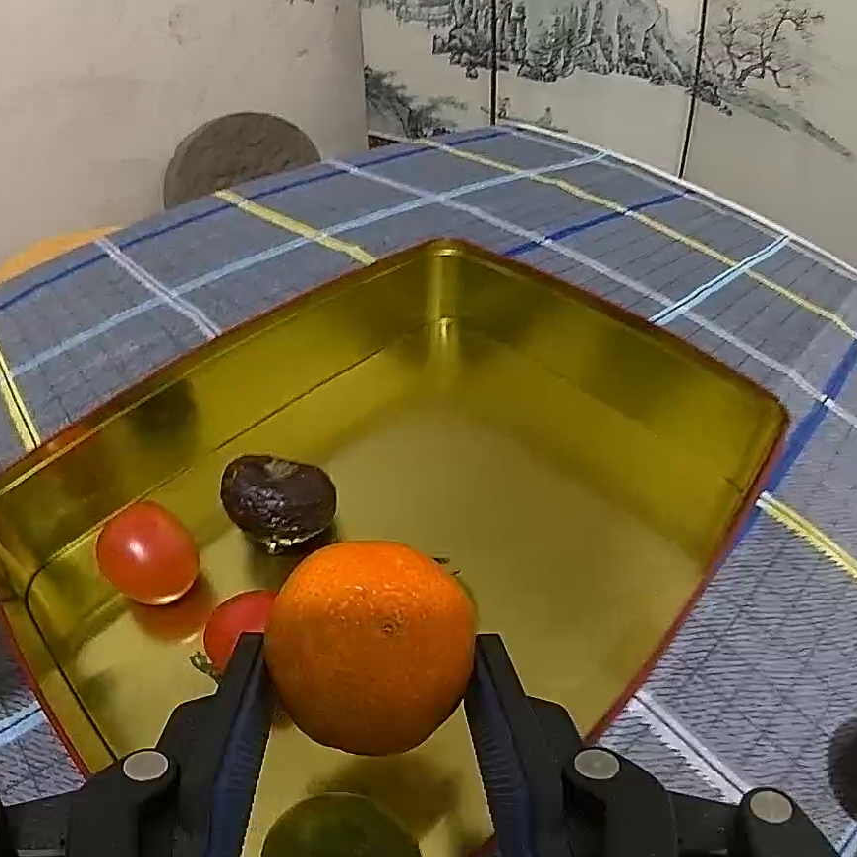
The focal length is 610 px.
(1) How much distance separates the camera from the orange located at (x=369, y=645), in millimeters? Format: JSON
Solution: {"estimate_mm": 98}
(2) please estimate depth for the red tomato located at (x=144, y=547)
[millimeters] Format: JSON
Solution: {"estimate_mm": 179}
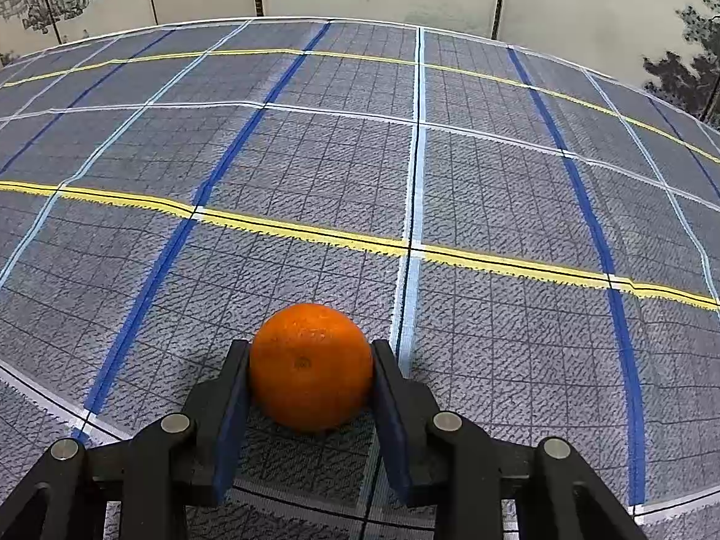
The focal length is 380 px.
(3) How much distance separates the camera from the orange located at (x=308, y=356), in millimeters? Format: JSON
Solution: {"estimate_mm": 99}
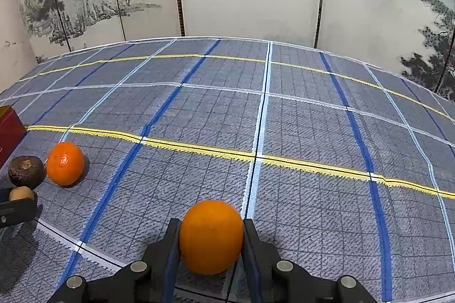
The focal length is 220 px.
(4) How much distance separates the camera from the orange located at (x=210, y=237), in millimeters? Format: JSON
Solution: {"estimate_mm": 95}
